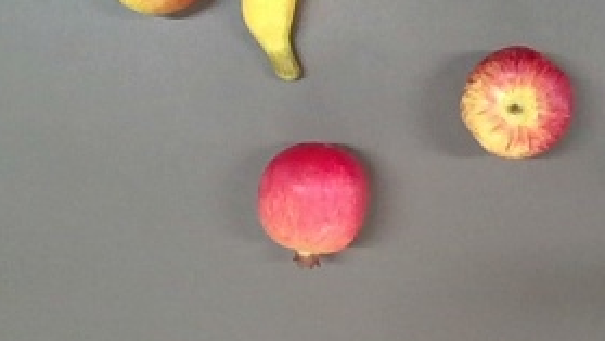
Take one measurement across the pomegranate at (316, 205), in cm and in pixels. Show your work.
Physical span: about 7.4 cm
Endpoints: (259, 205), (367, 205)
Apparent span = 367 - 259 = 108 px
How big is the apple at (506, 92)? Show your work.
Physical span: about 7.2 cm
Endpoints: (478, 64), (556, 142)
Apparent span = sqrt((556 - 478)^2 + (142 - 64)^2) = 110 px
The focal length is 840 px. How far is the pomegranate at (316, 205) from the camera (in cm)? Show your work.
Distance = focal length * physical span / apparent span = 840 * 7.4 / 108 = 57.6 cm
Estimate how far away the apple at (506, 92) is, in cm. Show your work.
Distance = focal length * physical span / apparent span = 840 * 7.2 / 110 = 55.0 cm
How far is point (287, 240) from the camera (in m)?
0.576
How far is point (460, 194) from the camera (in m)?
0.623
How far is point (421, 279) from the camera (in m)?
0.637
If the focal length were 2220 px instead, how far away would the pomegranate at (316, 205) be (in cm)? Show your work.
Distance = focal length * physical span / apparent span = 2220 * 7.4 / 108 = 152.1 cm
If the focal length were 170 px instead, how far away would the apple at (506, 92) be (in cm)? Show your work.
Distance = focal length * physical span / apparent span = 170 * 7.2 / 110 = 11.1 cm
